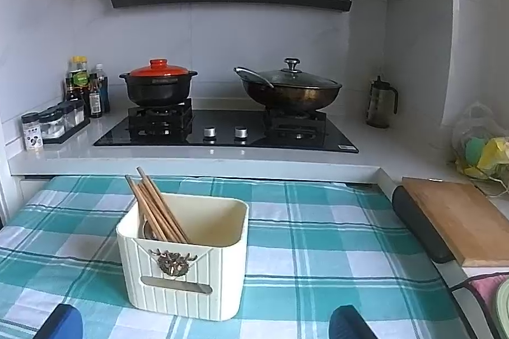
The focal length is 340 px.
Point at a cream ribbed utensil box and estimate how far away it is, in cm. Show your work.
Position in the image: (193, 281)
Edges: (120, 251), (245, 260)
Span in pixels = √((245 − 120)² + (260 − 251)²) = 125 px
Actual span ≈ 16.3 cm
Distance from the camera = focal length × actual span ÷ span in pixels = 340 × 16.3 ÷ 125 = 44.3 cm
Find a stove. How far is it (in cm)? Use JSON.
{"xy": [181, 125], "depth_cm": 107.5}
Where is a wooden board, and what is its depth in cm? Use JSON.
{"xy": [473, 228], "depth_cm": 50.1}
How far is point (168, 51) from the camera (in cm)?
127.2
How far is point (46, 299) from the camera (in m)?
0.49
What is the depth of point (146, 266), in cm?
43.6
